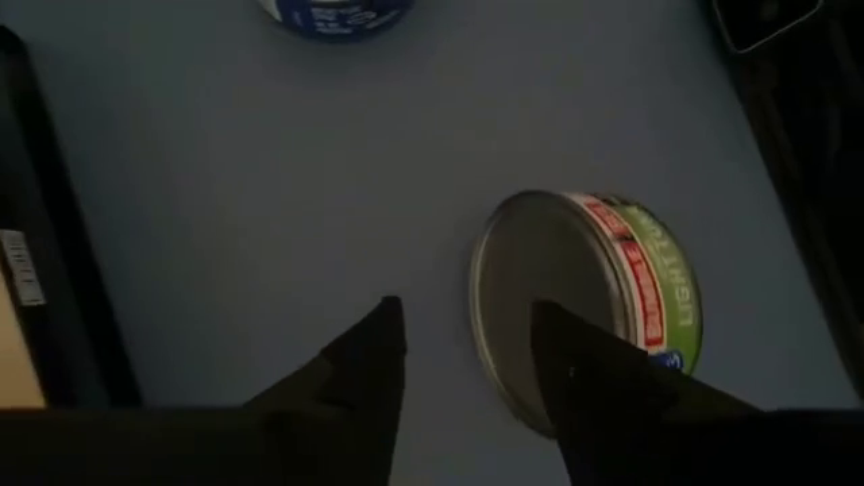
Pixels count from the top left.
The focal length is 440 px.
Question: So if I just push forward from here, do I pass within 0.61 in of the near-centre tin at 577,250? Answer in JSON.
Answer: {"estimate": false}

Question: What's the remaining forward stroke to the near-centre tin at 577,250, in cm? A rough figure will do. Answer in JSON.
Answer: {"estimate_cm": 3}

